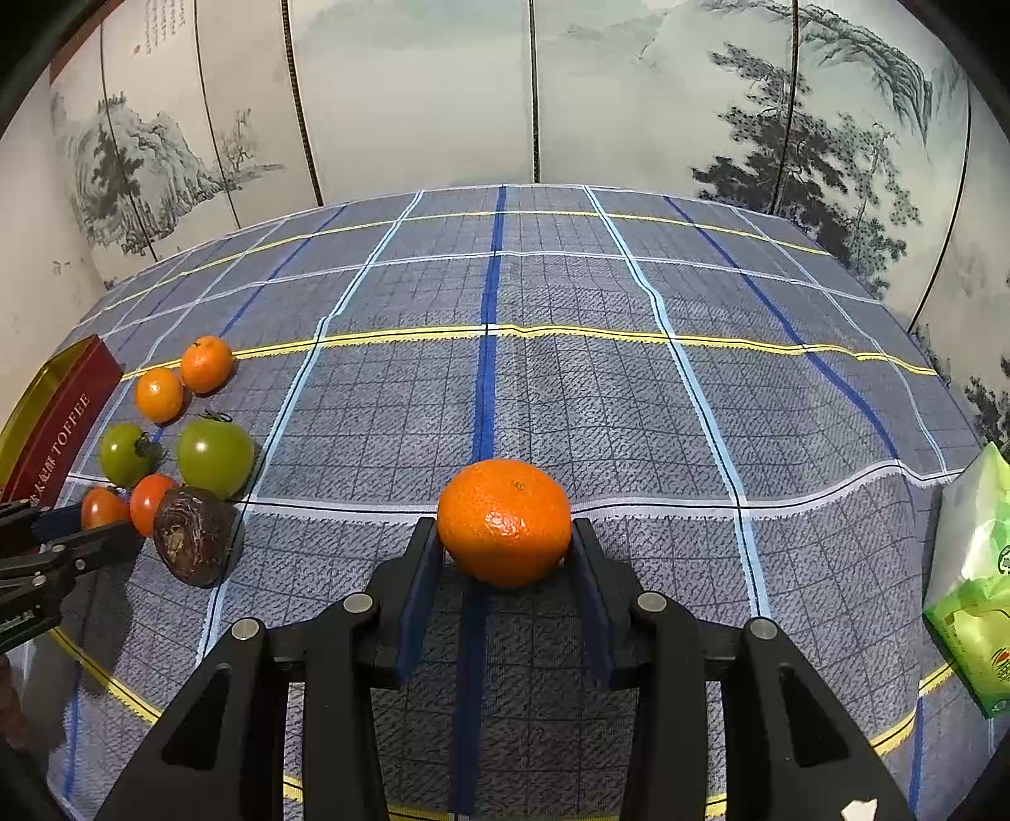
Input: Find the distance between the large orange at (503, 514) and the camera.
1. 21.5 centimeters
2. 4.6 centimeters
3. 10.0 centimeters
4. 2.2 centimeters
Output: 3
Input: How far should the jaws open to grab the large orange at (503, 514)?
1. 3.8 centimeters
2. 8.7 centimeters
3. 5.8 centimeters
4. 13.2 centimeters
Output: 1
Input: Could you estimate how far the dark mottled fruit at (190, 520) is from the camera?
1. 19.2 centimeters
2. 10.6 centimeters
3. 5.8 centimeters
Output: 2
